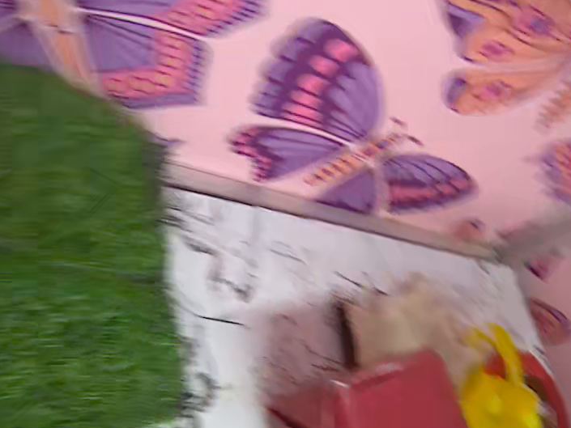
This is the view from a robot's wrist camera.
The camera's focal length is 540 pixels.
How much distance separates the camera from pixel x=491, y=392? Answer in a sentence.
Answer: Relative to the camera, pixel x=491, y=392 sits at a depth of 58.3 centimetres.
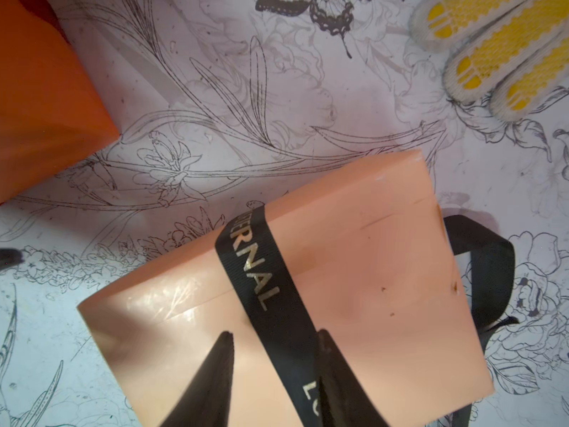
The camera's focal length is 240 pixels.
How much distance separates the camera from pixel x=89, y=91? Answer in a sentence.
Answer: Relative to the camera, pixel x=89, y=91 sits at a depth of 13.4 centimetres.
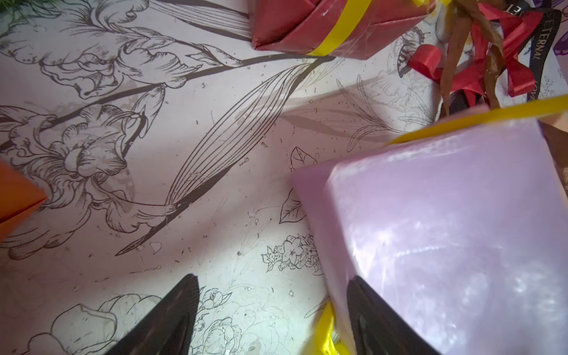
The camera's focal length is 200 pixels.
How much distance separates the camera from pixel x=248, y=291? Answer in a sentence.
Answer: Relative to the camera, pixel x=248, y=291 sits at a depth of 15.6 centimetres.
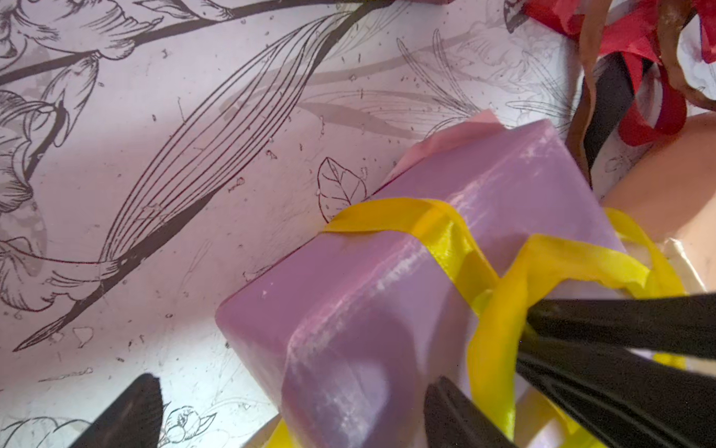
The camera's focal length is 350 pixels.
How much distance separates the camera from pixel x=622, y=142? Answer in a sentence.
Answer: Relative to the camera, pixel x=622, y=142 sits at a depth of 29.7 centimetres.
